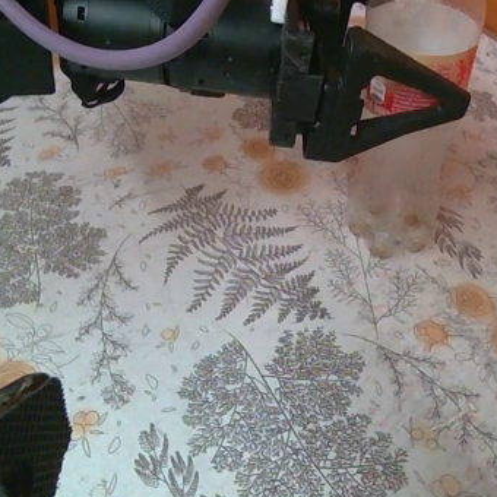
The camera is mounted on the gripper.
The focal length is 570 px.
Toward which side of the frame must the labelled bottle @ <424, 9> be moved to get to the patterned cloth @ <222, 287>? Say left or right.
left
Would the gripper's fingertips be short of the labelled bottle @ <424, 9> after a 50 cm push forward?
No
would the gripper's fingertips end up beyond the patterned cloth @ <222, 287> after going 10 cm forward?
No
